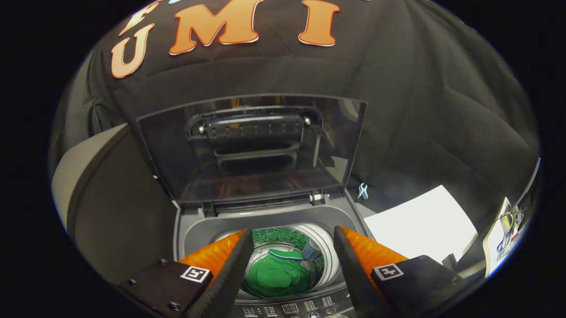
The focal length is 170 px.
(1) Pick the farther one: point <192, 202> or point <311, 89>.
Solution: point <311, 89>
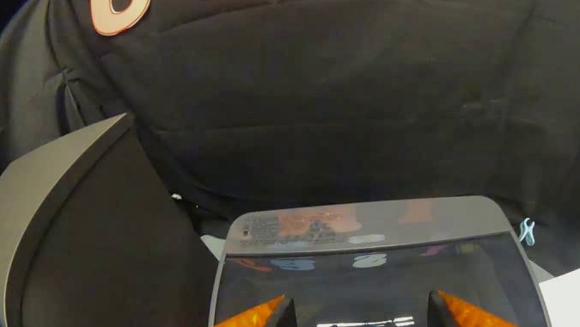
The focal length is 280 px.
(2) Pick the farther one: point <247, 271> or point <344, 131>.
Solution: point <344, 131>
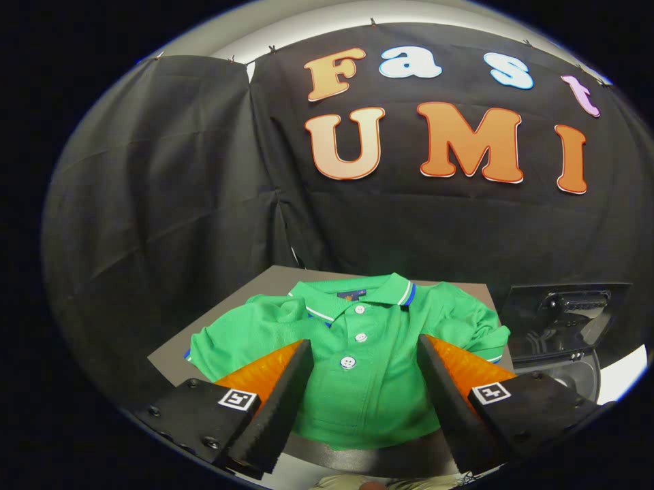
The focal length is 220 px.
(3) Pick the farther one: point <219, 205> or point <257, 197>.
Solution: point <257, 197>
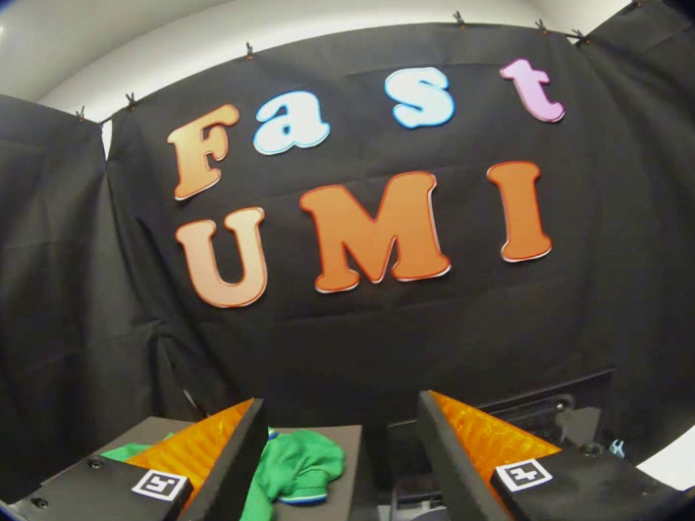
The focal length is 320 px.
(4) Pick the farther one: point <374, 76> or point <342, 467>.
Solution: point <374, 76>
